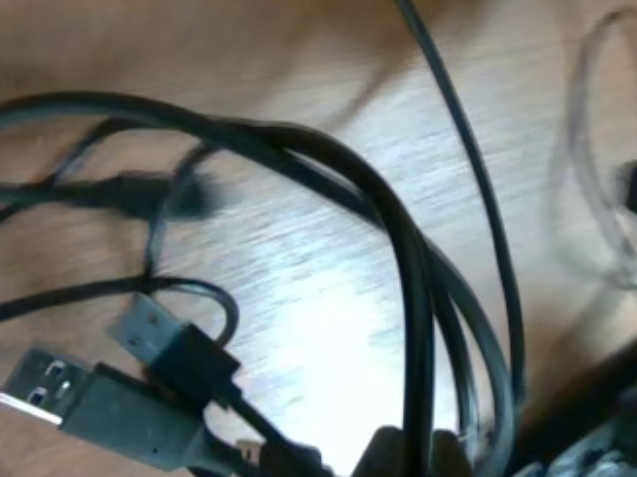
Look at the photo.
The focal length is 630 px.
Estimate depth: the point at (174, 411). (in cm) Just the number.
19.4
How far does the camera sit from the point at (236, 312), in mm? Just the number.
219
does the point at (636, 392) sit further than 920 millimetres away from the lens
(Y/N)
N
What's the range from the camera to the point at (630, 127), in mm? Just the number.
303
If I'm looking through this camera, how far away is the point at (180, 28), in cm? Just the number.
17.0
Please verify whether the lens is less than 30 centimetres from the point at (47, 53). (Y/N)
Y
